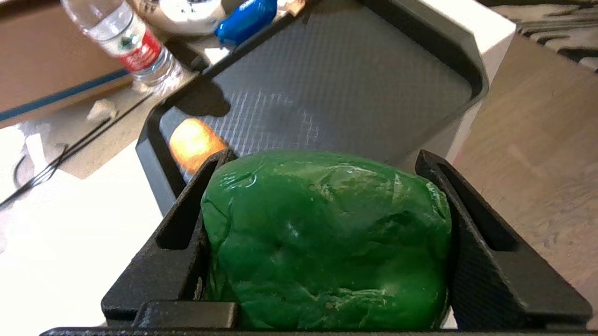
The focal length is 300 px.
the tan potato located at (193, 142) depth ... 35.9 cm
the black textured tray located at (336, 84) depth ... 41.0 cm
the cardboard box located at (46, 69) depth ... 42.5 cm
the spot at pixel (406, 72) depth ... 39.4 cm
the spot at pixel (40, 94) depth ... 44.2 cm
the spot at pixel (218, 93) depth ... 45.5 cm
